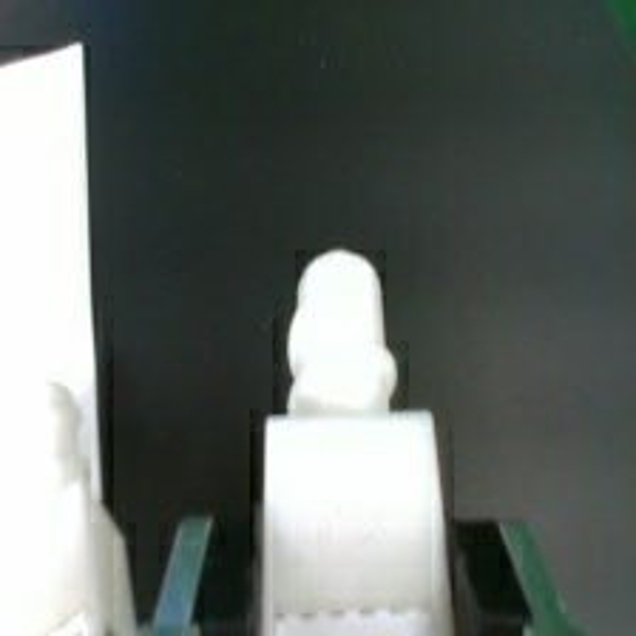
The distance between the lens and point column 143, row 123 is 178 mm.
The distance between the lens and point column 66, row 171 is 170 mm.
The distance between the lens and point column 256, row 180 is 171 mm.
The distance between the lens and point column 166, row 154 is 174 mm.
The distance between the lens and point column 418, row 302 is 157 mm.
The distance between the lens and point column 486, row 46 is 197 mm.
